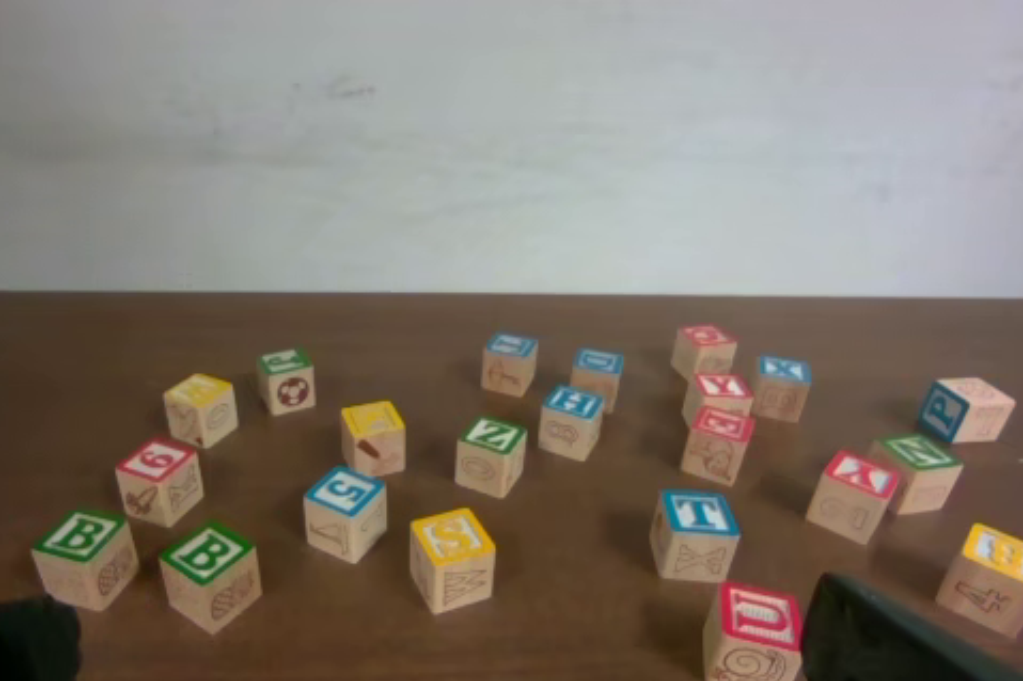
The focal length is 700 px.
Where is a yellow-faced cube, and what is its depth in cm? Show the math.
Position in the image: (996, 583)
Opposite edges: (978, 622), (1016, 539)
Size in pixels = √((1016 − 978)² + (622 − 539)²) = 91 px
True size ≈ 4.2 cm
Depth = focal length × true size ÷ size in pixels = 700 × 4.2 ÷ 91 = 32.3 cm
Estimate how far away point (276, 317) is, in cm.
58.4
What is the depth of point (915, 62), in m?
0.539
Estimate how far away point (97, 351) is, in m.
0.526
